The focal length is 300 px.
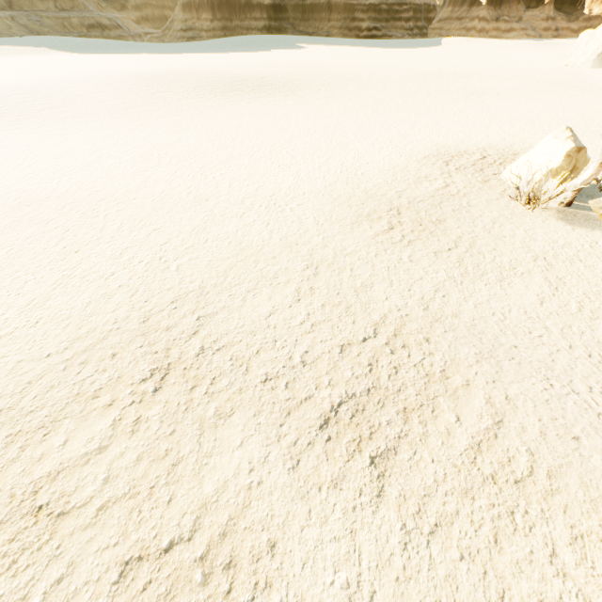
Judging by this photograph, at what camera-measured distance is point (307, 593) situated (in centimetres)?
288

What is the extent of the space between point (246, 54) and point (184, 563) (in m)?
63.7

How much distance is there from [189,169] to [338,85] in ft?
68.6

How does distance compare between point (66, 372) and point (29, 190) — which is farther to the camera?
point (29, 190)

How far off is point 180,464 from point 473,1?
336 ft

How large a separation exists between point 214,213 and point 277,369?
559 centimetres

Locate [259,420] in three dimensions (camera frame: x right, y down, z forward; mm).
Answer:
(-573, 1642, 4121)

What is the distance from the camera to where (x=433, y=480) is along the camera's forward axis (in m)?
3.59

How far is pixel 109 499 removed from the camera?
11.3ft

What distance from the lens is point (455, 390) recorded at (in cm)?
445

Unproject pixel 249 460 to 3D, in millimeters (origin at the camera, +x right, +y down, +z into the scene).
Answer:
(-639, 1988, 3754)

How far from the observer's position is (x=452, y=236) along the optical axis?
7.61 meters

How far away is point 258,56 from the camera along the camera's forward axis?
1786 inches

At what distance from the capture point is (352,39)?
226 ft

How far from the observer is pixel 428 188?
977 centimetres

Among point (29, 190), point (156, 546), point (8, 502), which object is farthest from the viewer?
point (29, 190)

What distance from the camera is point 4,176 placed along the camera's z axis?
420 inches

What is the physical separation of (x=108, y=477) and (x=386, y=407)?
3.63 m

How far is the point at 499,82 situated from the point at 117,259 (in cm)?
3416

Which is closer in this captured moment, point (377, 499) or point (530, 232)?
point (377, 499)

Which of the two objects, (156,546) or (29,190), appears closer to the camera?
(156,546)

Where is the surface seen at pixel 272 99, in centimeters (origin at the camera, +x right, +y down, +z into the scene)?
(-200, -1405, 2095)

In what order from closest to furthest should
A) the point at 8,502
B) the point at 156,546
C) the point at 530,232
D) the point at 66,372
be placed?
the point at 156,546, the point at 8,502, the point at 66,372, the point at 530,232
